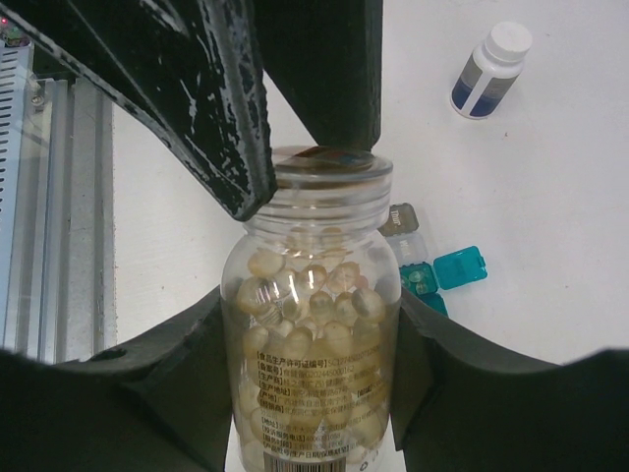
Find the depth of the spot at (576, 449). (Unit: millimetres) It's roughly 41 mm from the lens.
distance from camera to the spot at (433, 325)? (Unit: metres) It's roughly 0.094 m from the lens.
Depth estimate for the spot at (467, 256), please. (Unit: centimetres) I'd estimate 31.4 cm.
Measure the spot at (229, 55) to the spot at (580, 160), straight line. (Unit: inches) They're about 18.0 in apart.
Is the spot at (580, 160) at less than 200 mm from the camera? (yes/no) no
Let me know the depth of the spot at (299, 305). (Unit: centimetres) Looks like 8.9 cm.
